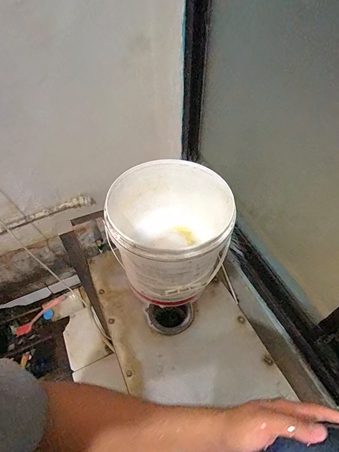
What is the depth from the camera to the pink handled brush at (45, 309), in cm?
161.7
